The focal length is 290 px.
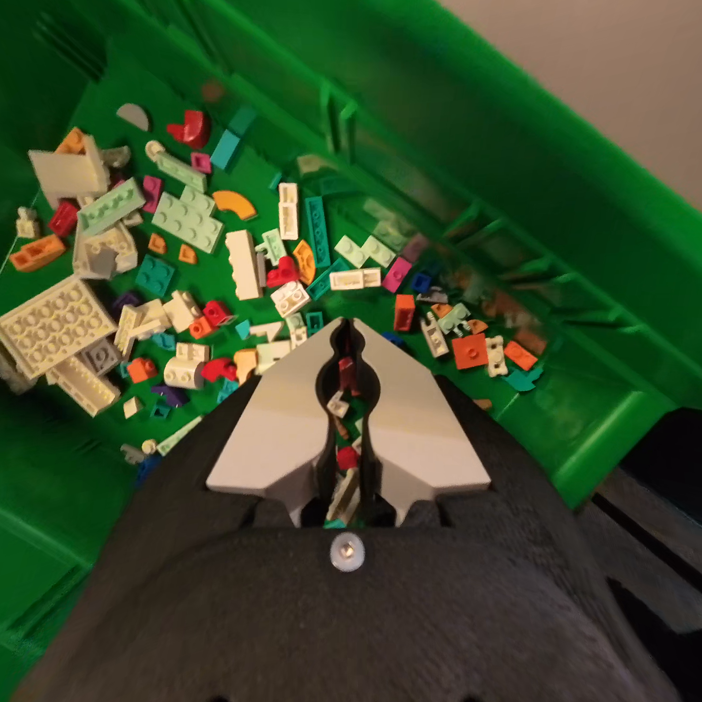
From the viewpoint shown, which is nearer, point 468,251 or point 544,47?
point 468,251

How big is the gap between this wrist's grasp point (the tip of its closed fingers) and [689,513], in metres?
0.363

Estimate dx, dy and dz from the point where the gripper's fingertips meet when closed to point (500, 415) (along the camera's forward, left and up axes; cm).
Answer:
(0.8, -8.1, -5.0)

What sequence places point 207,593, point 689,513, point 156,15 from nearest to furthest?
point 207,593 → point 156,15 → point 689,513

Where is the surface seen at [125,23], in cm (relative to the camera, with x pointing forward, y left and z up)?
(10.5, 8.0, 11.7)

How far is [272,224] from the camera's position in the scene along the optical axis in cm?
14.7

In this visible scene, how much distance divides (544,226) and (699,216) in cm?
2.4

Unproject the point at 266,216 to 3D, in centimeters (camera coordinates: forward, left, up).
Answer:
(14.7, 4.2, 6.7)

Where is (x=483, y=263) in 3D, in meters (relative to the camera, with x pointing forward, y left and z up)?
(0.100, -0.045, 0.030)

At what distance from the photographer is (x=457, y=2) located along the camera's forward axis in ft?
0.434

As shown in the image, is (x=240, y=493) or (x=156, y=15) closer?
(x=240, y=493)

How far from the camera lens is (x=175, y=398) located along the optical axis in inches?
6.07

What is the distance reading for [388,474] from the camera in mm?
69

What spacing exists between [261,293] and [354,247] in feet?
0.169

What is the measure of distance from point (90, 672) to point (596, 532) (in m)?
1.230

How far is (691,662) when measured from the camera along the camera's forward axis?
0.170 meters

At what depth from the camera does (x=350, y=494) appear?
163 mm

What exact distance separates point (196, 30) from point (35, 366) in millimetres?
163

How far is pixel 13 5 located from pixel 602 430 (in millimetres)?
271

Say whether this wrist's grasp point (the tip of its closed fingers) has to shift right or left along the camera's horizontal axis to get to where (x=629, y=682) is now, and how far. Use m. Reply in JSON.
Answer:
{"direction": "right", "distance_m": 0.036}

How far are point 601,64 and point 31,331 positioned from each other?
29.8 cm

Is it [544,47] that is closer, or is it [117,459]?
[544,47]

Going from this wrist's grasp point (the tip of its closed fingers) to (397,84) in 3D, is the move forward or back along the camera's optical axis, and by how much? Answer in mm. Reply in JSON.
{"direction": "back", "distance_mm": 93}

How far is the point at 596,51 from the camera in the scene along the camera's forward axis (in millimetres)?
134

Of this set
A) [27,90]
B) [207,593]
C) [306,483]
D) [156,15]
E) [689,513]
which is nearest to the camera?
[207,593]

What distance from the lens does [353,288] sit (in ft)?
0.476

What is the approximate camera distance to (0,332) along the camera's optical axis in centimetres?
14.3
